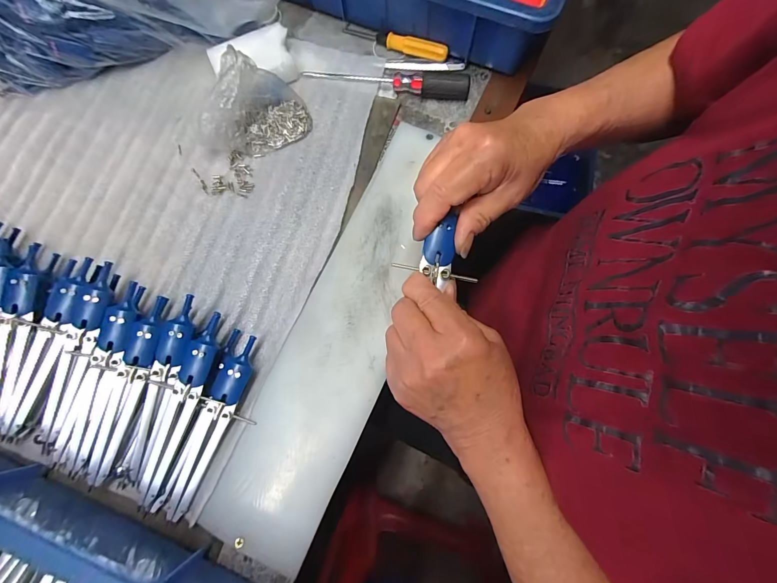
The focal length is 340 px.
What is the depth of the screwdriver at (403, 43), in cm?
37.8
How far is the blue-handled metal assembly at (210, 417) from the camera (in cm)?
27.4
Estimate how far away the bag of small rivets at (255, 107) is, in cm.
32.5
